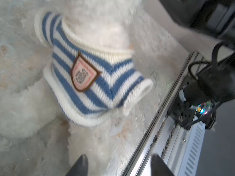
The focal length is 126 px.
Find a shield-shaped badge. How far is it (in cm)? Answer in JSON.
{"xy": [83, 74], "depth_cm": 13.4}
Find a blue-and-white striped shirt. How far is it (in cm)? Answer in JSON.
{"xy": [90, 85], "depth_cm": 13.3}
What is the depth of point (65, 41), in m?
0.143
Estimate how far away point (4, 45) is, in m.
0.252
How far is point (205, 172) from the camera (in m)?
0.305
